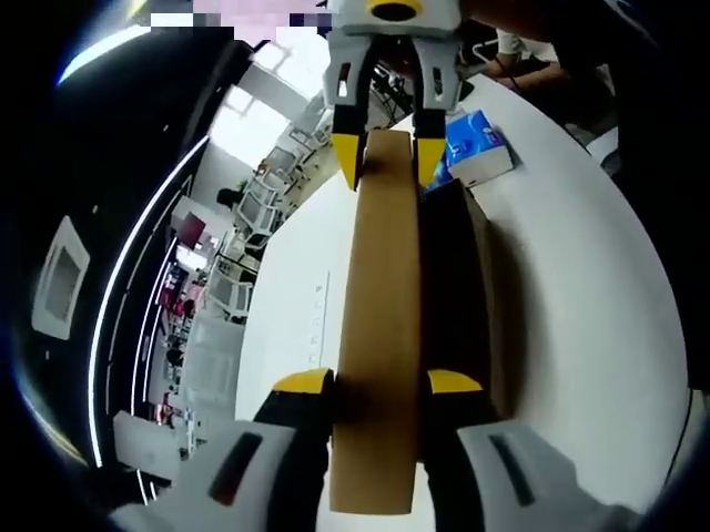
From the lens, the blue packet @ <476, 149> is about 11.4 in away.
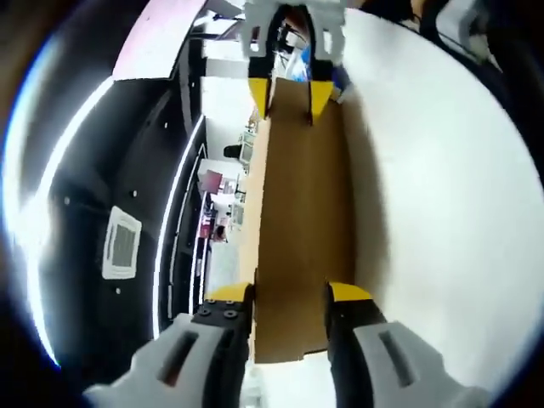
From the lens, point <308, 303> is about 5.1 in away.
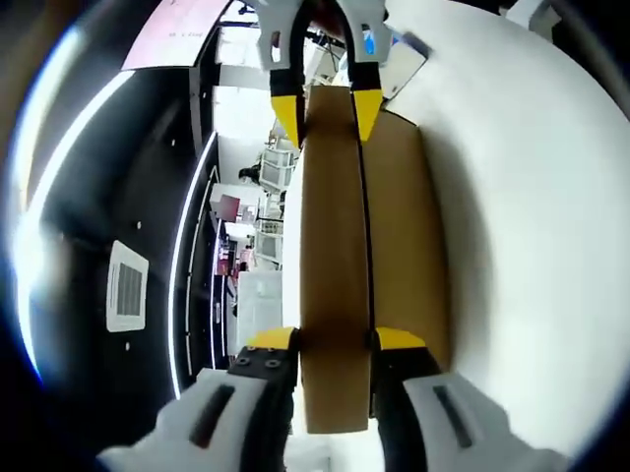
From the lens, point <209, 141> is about 166.2 in away.
